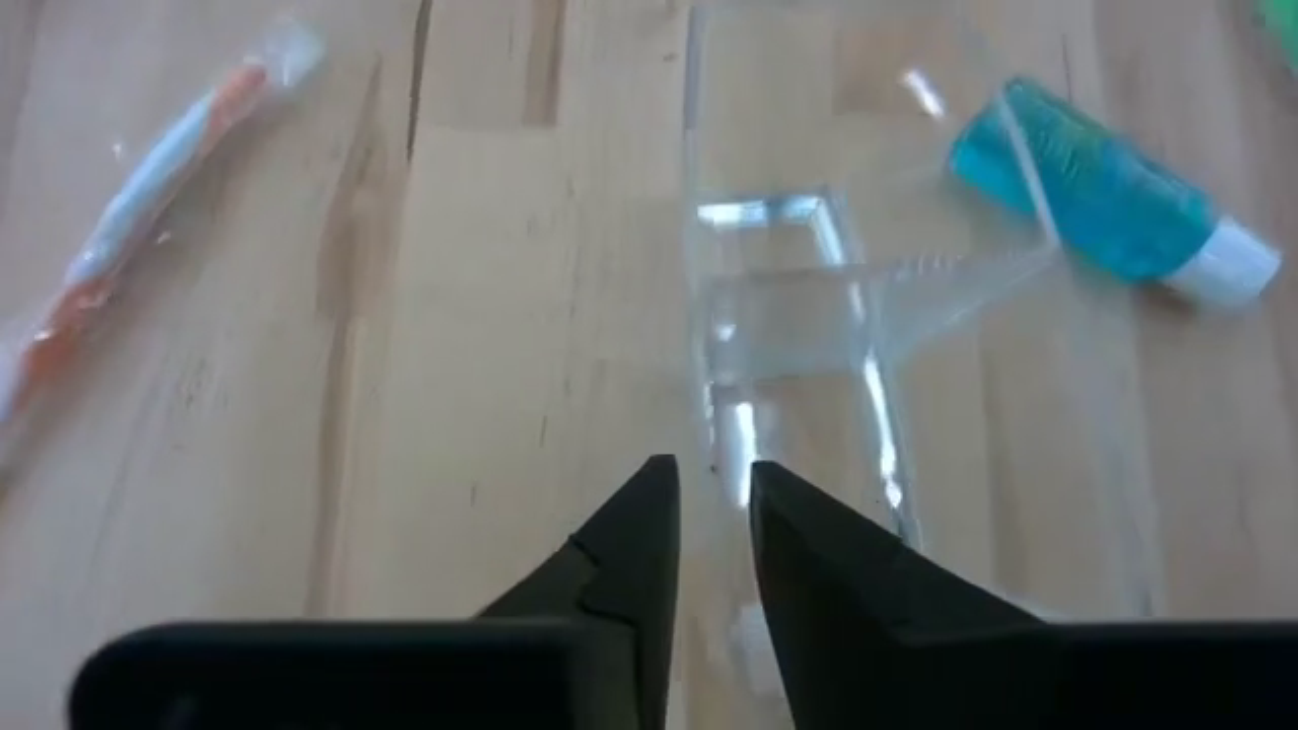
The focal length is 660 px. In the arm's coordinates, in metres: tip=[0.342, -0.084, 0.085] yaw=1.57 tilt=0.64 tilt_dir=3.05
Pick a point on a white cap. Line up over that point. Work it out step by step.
White cap: pixel (1223, 276)
Where the gripper would land: (674, 519)
Offset right in the picture ≈ 0.153 m
Offset up in the picture ≈ 0.065 m
Picture right, in the arm's axes = (cos(yaw), sin(yaw)) = (cos(1.57), sin(1.57)) = (0.001, 1.000)
Picture up, in the arm's axes = (-sin(yaw), cos(yaw)) = (-1.000, 0.001)
Move = offset right · picture right + offset up · picture up = 0.153 · (0.001, 1.000) + 0.065 · (-1.000, 0.001) = (-0.065, 0.153) m
Target = tip + move = (0.342, -0.084) + (-0.065, 0.153) = (0.277, 0.069) m
Distance to move = √((-0.065)² + 0.153²) = 0.166 m
Lined up before moving (within 0.02 m)? 0.166 ≥ 0.02, so no
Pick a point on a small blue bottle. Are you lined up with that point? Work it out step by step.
Small blue bottle: pixel (1138, 220)
Where the gripper would land: (674, 519)
Offset right in the picture ≈ 0.129 m
Offset up in the picture ≈ 0.080 m
Picture right, in the arm's axes = (cos(yaw), sin(yaw)) = (cos(1.57), sin(1.57)) = (0.001, 1.000)
Picture up, in the arm's axes = (-sin(yaw), cos(yaw)) = (-1.000, 0.001)
Move = offset right · picture right + offset up · picture up = 0.129 · (0.001, 1.000) + 0.080 · (-1.000, 0.001) = (-0.080, 0.129) m
Target = tip + move = (0.342, -0.084) + (-0.080, 0.129) = (0.262, 0.045) m
Distance to move = √((-0.080)² + 0.129²) = 0.152 m
Lined up (within 0.02 m)? 0.152 ≥ 0.02, so no
